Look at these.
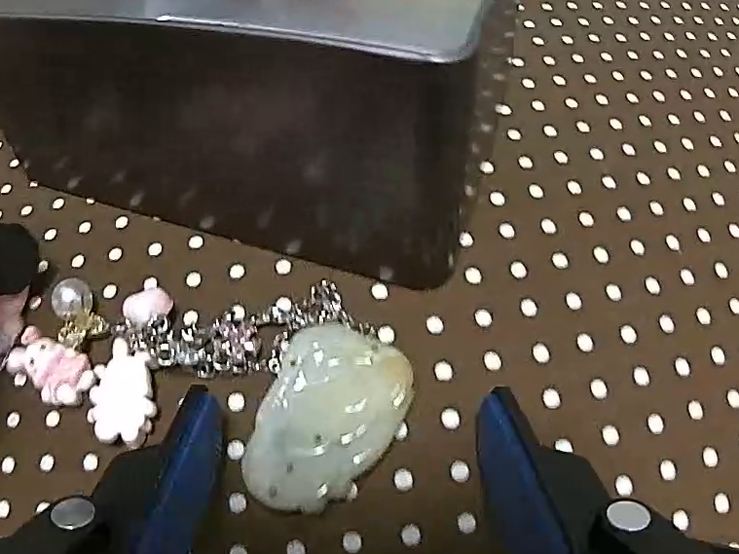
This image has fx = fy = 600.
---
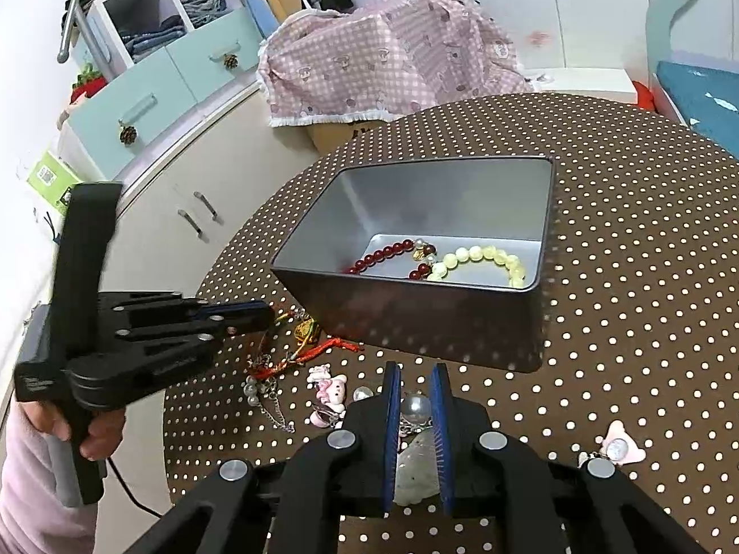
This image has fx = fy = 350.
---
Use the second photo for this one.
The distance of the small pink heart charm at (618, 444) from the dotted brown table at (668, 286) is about 104 millimetres.
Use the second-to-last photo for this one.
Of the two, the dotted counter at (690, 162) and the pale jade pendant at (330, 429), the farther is the dotted counter.
